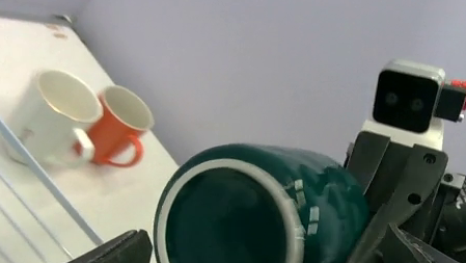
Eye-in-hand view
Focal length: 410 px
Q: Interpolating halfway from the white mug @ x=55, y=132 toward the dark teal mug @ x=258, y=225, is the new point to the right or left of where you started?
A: right
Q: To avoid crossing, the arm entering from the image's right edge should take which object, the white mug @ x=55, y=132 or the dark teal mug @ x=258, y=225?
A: the dark teal mug
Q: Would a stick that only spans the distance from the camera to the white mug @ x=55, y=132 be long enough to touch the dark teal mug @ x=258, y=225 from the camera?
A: yes
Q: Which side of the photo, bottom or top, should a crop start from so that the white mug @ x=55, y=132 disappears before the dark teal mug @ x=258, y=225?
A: top
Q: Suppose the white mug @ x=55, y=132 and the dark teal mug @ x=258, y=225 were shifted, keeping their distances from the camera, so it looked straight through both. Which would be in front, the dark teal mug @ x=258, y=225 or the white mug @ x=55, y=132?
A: the dark teal mug
